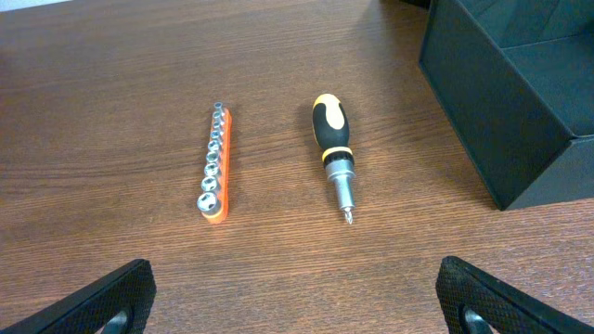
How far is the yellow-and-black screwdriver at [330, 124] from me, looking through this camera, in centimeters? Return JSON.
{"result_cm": 24.8}

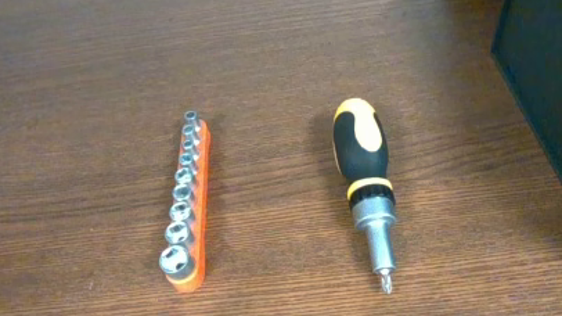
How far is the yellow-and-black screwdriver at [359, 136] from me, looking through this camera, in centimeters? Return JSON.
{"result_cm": 24.8}

